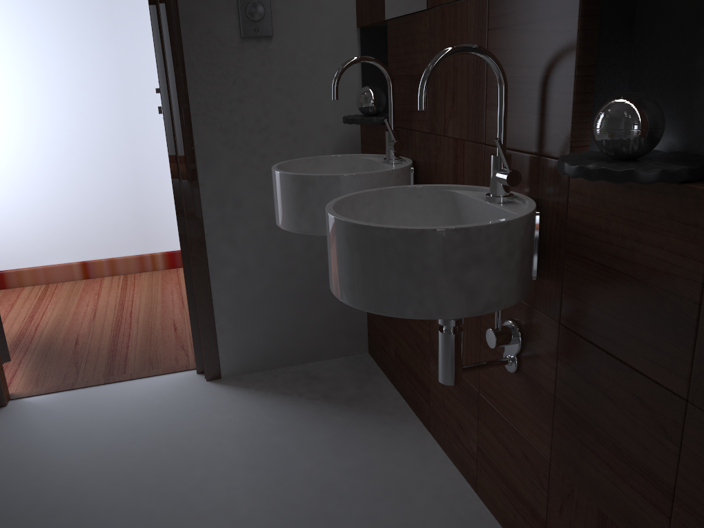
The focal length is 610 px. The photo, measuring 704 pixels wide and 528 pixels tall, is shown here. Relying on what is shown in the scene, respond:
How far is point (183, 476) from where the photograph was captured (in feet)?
5.94

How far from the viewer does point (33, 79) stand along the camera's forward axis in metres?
3.30

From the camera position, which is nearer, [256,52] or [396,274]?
[396,274]

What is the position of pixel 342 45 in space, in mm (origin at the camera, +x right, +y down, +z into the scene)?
(-35, -776, 2166)

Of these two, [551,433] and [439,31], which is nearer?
[551,433]

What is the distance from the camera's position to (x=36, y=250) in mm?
3538

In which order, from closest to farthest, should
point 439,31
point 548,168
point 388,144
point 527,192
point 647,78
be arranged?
point 647,78, point 548,168, point 527,192, point 439,31, point 388,144

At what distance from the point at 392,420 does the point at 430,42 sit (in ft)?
3.93

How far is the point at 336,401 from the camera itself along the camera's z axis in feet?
7.18

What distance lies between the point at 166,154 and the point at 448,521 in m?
2.76

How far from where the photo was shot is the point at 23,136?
336 centimetres

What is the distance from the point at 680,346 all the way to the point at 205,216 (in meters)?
1.66

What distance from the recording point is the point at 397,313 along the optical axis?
1.09 metres

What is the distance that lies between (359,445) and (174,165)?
45.9 inches

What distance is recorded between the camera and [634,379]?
1012 mm

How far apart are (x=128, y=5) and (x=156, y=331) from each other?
1814 millimetres

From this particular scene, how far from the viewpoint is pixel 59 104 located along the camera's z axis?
3365mm

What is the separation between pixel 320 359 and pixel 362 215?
1.23m

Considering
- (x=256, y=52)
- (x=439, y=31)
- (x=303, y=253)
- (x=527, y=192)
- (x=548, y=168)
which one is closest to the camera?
(x=548, y=168)

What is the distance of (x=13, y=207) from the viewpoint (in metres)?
3.44

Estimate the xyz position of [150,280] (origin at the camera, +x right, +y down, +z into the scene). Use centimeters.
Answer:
(-118, 10, 357)

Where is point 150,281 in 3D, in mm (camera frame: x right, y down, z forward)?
(-1178, 102, 3559)

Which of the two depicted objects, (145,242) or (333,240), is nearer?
(333,240)
